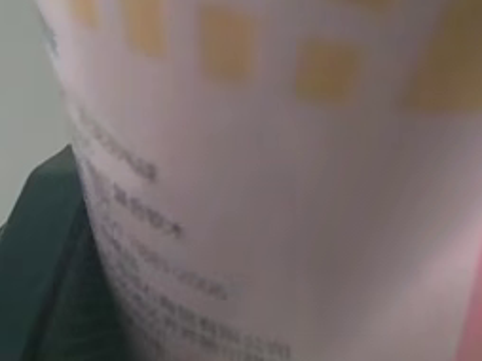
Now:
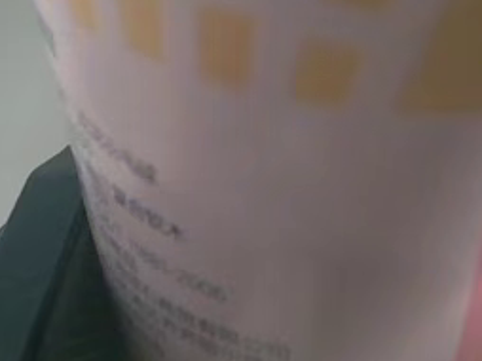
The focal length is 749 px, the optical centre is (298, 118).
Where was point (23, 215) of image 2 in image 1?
on the gripper
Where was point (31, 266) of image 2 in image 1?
on the gripper
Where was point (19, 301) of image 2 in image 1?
on the gripper
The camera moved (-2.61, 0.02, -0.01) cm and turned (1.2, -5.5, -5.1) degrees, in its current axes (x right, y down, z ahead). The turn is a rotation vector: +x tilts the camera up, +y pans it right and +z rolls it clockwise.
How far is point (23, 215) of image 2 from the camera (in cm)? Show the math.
In image 1: it moves with the camera, so can't triangulate
Depth by eye ≈ 6.8 cm
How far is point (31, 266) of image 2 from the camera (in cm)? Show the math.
In image 1: it moves with the camera, so can't triangulate
Depth by eye ≈ 6.3 cm
